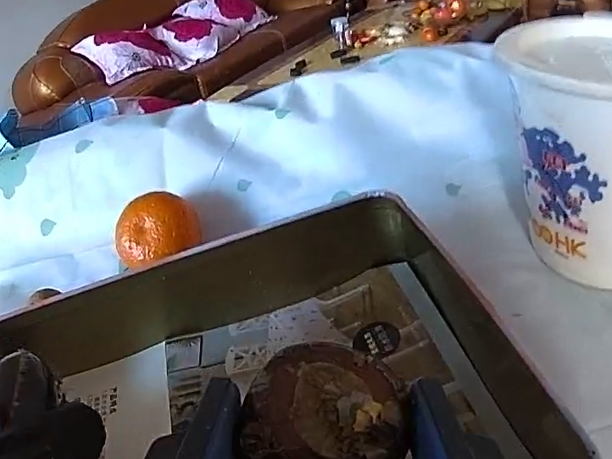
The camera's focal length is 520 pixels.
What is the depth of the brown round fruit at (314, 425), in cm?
11.1
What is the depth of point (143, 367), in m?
0.22
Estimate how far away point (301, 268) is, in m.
0.23
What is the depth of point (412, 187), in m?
0.27
